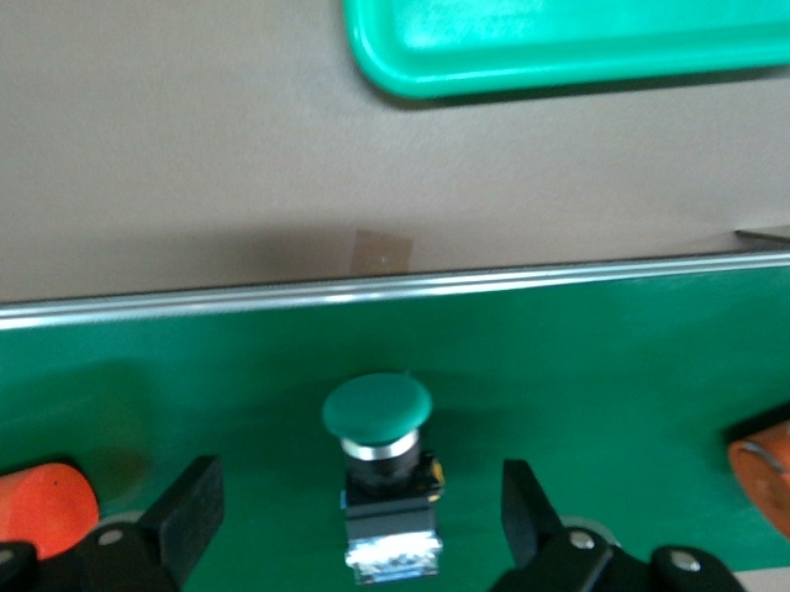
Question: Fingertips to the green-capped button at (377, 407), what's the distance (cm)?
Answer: Approx. 2.3 centimetres.

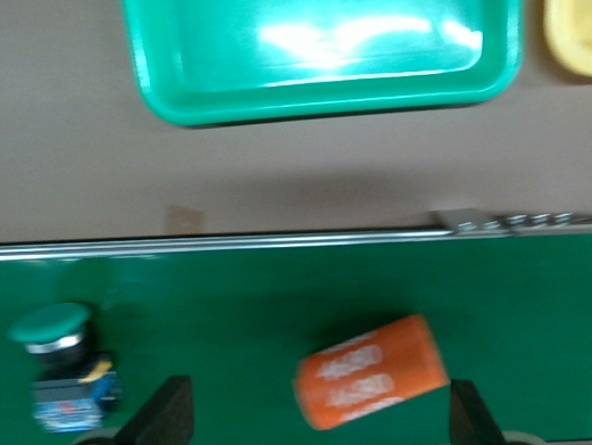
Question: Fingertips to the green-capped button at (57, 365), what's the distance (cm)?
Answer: Approx. 19.1 centimetres.

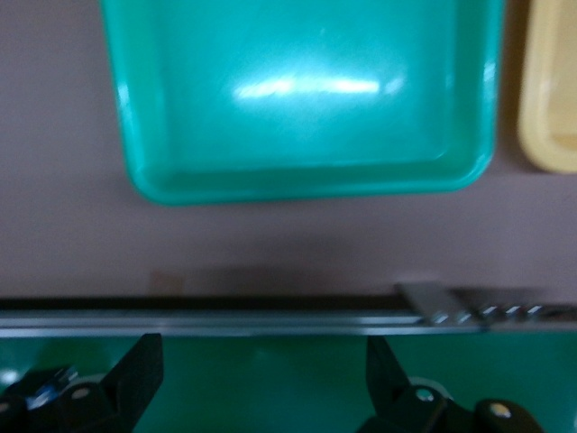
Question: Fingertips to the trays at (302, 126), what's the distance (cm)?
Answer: Approx. 16.0 centimetres.

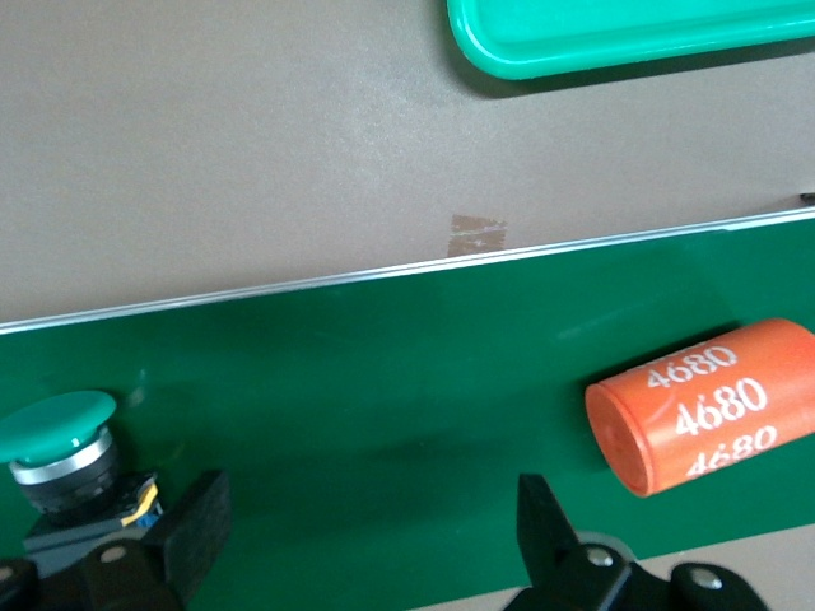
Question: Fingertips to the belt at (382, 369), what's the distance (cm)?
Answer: Approx. 4.7 centimetres.

